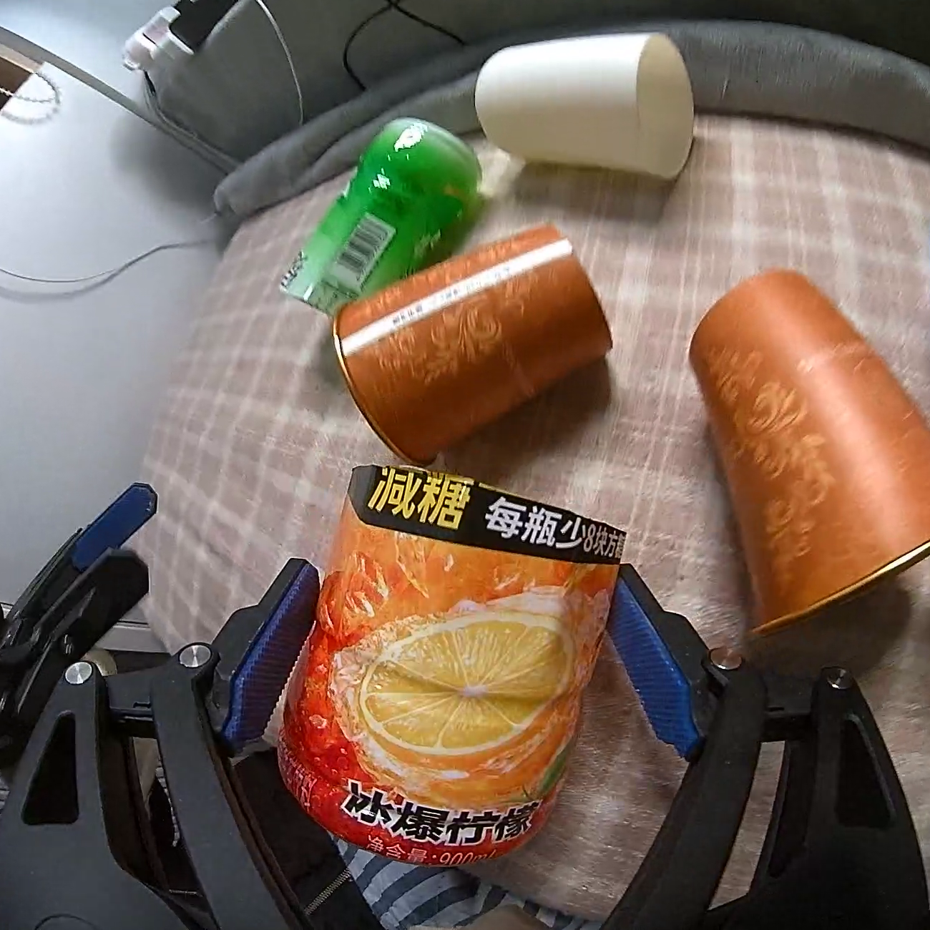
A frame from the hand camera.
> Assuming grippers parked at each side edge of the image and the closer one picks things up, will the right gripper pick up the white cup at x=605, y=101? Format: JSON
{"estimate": "yes"}
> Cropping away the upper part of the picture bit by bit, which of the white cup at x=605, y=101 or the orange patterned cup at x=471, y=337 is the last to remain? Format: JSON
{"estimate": "the orange patterned cup"}
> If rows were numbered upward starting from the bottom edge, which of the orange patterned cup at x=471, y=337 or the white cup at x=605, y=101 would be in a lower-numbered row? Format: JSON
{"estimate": "the orange patterned cup"}
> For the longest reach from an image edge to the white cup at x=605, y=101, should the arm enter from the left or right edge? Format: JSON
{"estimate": "left"}
